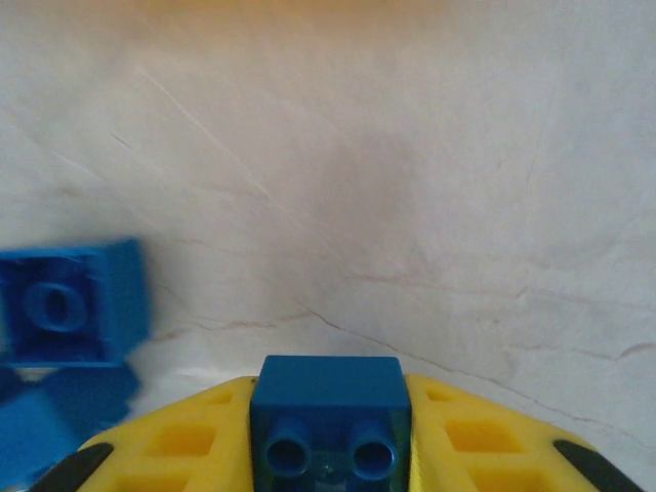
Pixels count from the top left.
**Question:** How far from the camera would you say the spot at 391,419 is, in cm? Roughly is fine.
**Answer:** 7cm

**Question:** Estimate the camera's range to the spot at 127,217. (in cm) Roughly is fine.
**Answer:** 12cm

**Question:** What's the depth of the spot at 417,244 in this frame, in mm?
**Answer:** 114mm

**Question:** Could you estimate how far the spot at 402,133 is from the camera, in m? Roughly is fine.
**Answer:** 0.11m

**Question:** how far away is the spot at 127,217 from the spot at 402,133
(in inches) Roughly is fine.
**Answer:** 3in

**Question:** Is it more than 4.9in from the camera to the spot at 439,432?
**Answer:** No

